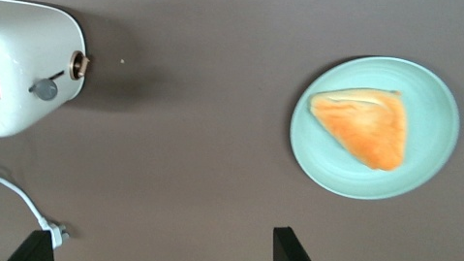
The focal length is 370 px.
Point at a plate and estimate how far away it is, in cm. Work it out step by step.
Location: (432, 112)
Edge pixels: (291, 127), (458, 127)
Size in the image = 458 − 291 = 167 px
Actual size ≈ 20.4 cm
Depth = focal length × actual size / size in the image = 370 × 20.4 / 167 = 45.2 cm
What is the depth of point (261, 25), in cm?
47.6
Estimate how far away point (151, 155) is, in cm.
56.8
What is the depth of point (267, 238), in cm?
58.1
